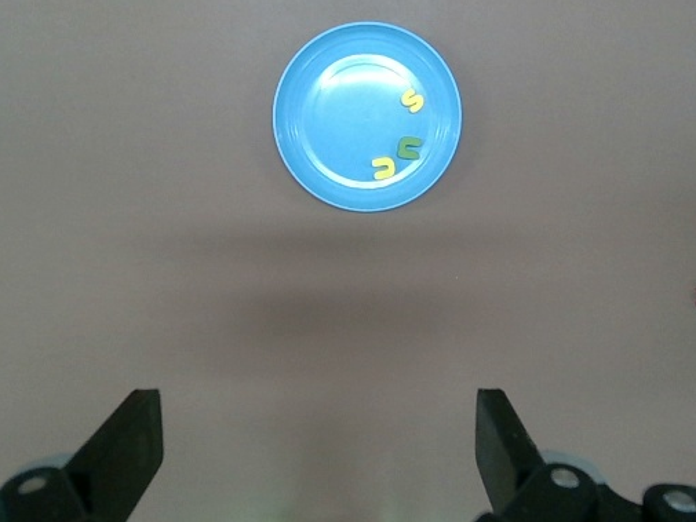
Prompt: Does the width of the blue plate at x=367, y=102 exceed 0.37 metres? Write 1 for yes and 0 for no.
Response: 0

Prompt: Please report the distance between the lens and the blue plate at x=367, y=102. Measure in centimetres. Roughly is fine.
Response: 57 centimetres.

